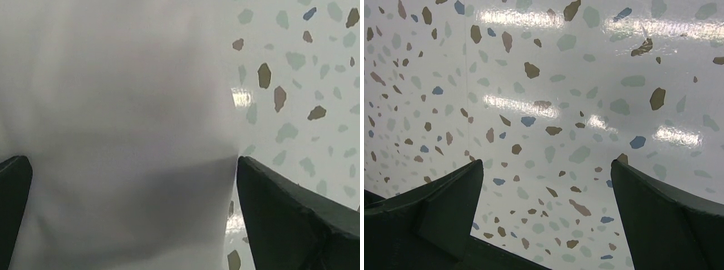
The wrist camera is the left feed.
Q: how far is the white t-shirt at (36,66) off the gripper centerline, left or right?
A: Probably 38 millimetres to the left.
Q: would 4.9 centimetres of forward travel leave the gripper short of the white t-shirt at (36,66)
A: No
